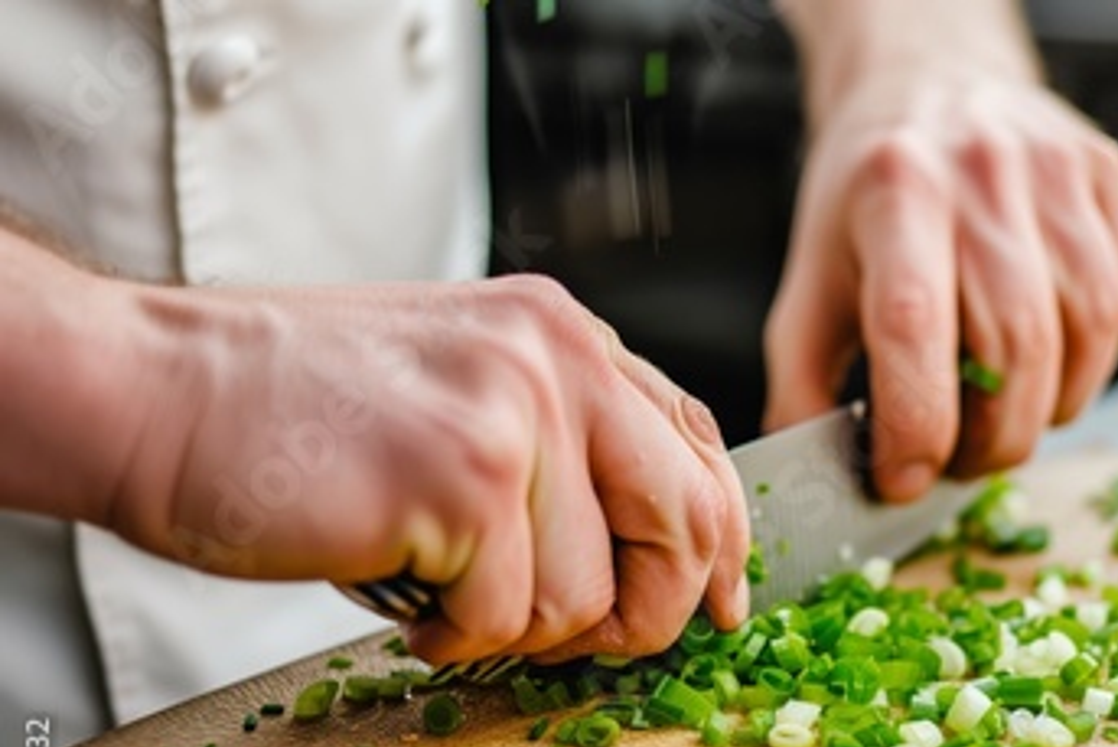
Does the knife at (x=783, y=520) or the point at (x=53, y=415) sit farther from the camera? knife at (x=783, y=520)
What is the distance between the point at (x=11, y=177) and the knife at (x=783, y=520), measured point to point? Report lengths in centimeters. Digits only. 20.6
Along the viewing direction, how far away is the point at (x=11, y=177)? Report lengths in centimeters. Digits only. 74.2
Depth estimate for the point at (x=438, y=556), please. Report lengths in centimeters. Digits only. 61.8
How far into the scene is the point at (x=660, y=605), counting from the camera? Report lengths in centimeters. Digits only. 66.4
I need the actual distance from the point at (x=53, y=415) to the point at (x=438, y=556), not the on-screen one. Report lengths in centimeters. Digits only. 8.0
